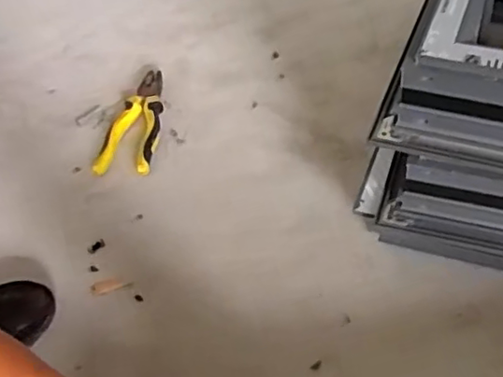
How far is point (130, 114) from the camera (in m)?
0.796
